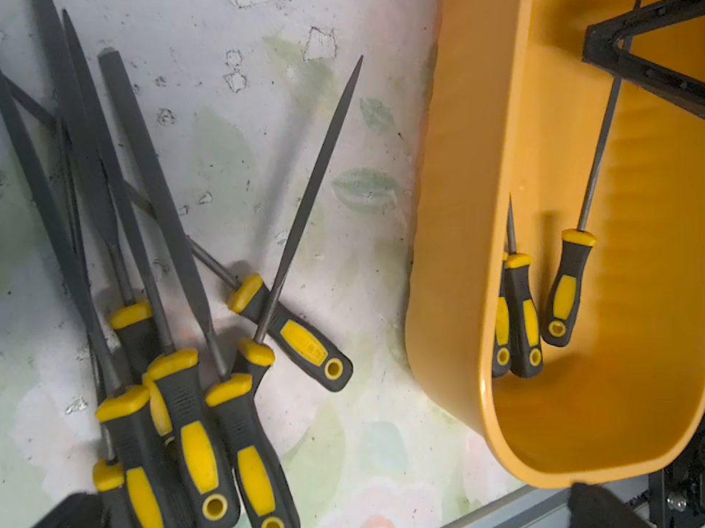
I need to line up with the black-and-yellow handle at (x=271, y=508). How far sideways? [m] I need to move sideways to line up with the black-and-yellow handle at (x=271, y=508), and the move is 0.023 m left.
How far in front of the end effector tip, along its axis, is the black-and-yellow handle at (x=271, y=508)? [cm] The along-axis distance from the fingertips to the black-and-yellow handle at (x=271, y=508) works out to 4.6 cm.
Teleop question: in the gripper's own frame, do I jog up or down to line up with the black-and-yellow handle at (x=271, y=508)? To aim directly at the black-and-yellow handle at (x=271, y=508), the end effector must shift, in its own frame, down.
